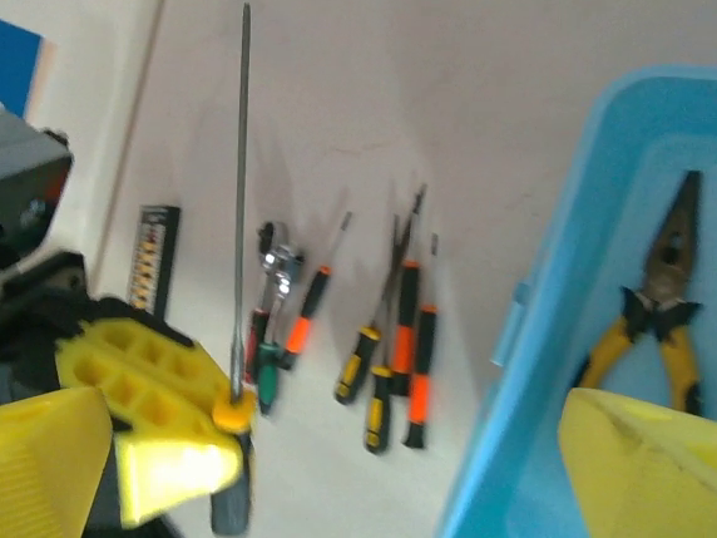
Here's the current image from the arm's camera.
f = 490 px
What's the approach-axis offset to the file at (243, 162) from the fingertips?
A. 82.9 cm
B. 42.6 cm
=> B. 42.6 cm
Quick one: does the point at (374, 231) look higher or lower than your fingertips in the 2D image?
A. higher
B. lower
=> A. higher
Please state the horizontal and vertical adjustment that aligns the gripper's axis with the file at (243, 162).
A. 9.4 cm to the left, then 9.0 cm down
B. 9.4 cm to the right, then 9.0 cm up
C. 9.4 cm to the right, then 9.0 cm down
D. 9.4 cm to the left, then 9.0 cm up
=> A. 9.4 cm to the left, then 9.0 cm down
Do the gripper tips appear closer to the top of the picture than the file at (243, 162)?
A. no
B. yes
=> A. no
